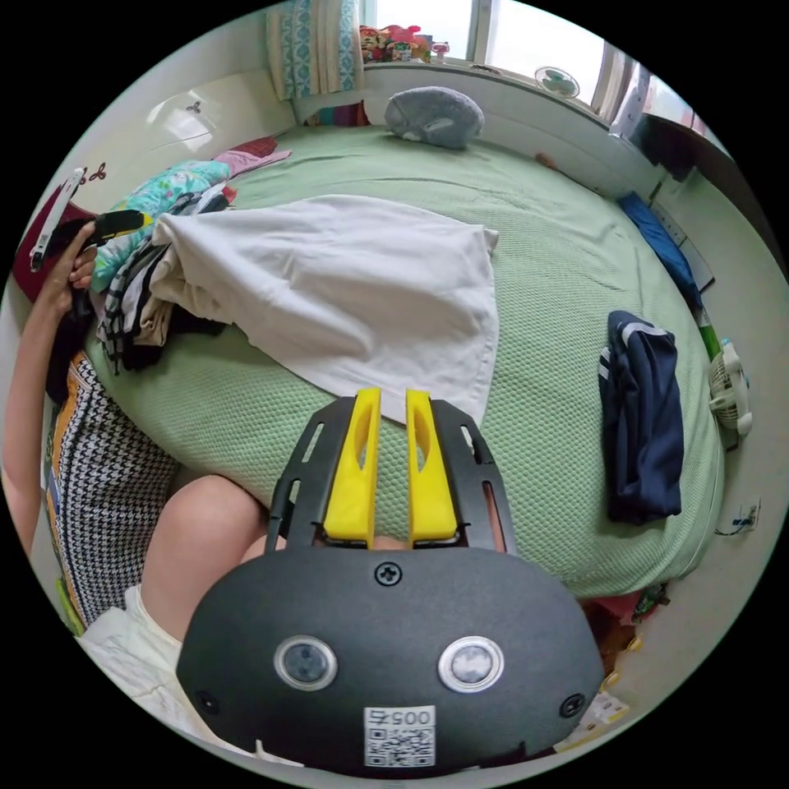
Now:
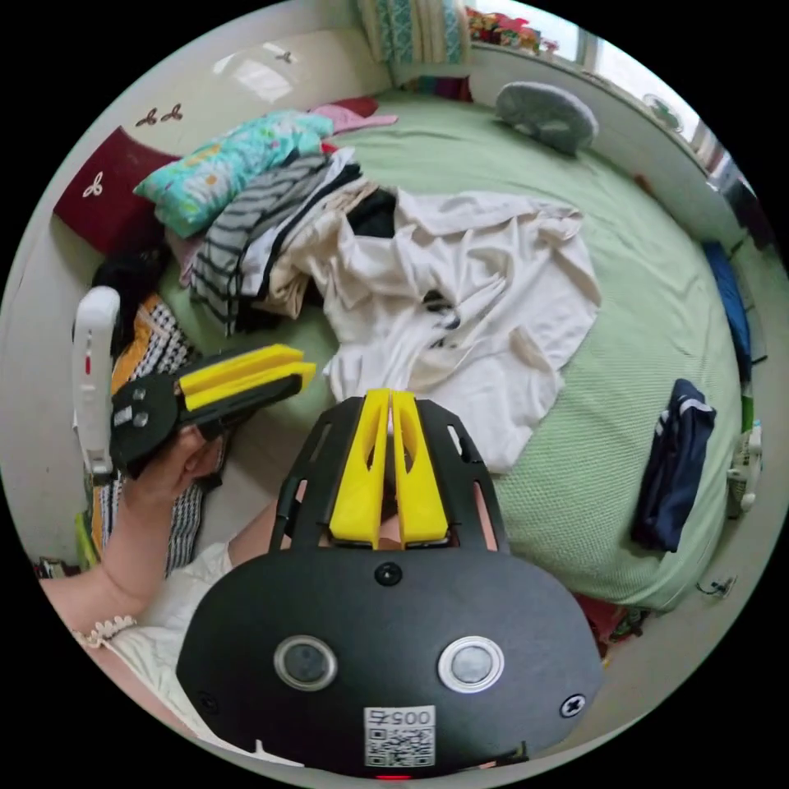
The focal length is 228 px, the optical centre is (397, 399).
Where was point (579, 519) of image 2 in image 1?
[513, 518]
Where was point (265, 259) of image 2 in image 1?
[137, 296]
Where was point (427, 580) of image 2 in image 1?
on the gripper
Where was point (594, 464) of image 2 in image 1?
[514, 437]
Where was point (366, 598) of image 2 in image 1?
on the gripper
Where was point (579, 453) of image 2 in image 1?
[485, 426]
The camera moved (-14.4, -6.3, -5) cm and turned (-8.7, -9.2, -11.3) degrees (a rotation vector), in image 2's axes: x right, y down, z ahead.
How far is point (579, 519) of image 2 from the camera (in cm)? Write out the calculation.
Match in image 1: (513, 518)
Lens distortion: too large to triangulate
Depth by eye ~ 25.1 cm
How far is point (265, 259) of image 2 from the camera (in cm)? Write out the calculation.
Match in image 1: (137, 296)
Lens distortion: too large to triangulate
Depth by eye ~ 27.3 cm
